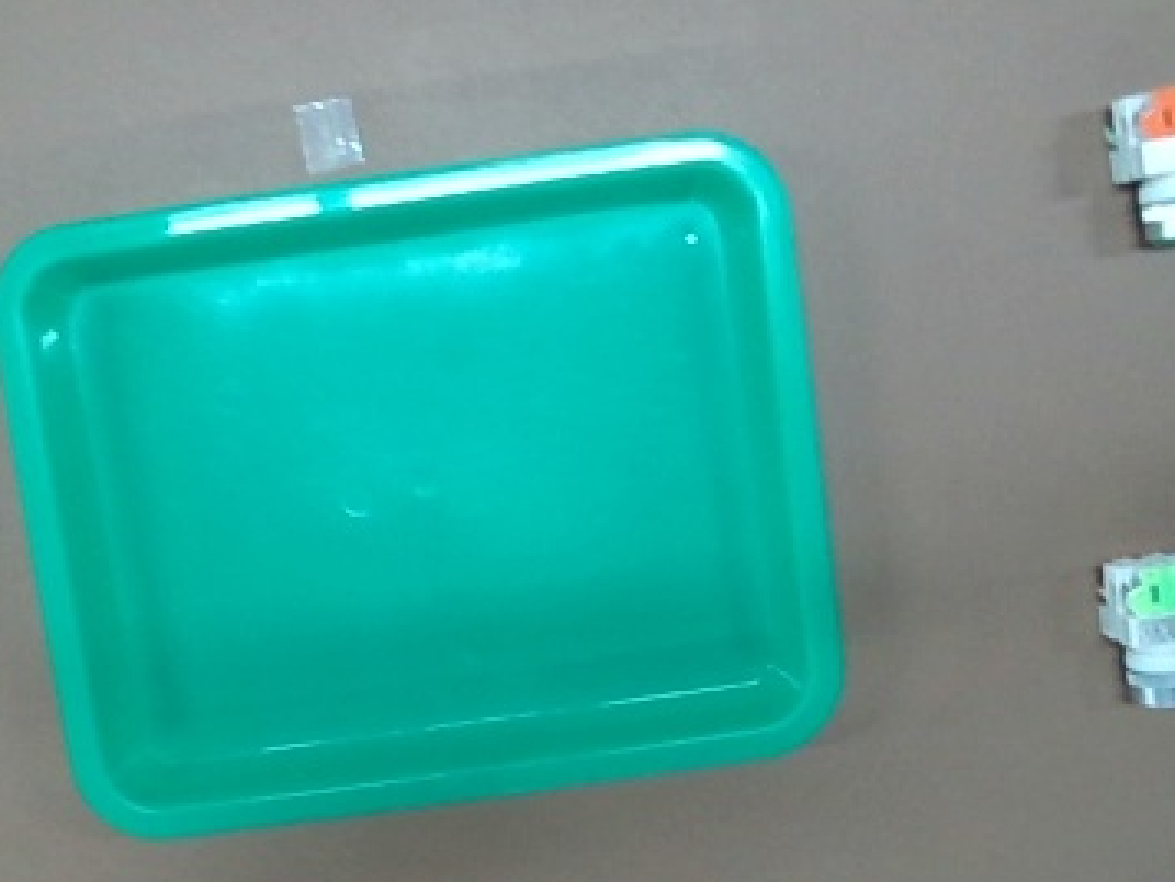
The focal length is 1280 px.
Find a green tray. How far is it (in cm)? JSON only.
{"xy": [422, 472], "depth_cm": 56.3}
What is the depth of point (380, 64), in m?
0.544
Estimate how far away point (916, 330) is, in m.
0.557
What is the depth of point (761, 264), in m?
0.527
